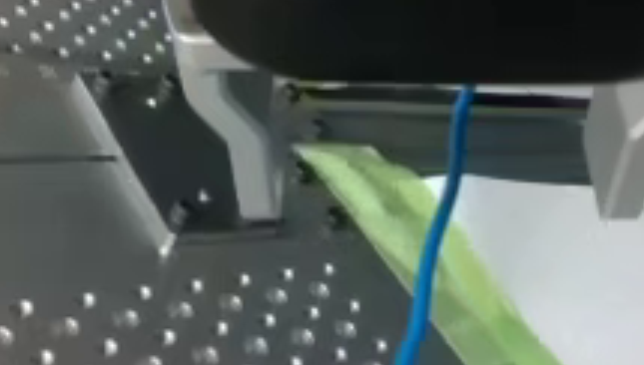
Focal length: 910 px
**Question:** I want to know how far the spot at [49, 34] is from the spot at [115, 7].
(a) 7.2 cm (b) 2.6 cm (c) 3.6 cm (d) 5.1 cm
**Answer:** (d)

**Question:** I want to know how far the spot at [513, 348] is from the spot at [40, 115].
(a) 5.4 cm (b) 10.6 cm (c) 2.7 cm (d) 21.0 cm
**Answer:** (d)

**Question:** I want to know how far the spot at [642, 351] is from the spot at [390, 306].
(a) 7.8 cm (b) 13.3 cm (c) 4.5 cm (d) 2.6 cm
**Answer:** (b)

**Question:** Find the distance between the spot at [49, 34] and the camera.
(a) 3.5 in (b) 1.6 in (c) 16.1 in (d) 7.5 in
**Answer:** (c)

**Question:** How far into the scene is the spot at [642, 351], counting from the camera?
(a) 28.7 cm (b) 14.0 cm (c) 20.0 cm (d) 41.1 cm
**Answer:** (d)

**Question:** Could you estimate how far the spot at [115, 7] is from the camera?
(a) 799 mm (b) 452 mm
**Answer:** (b)

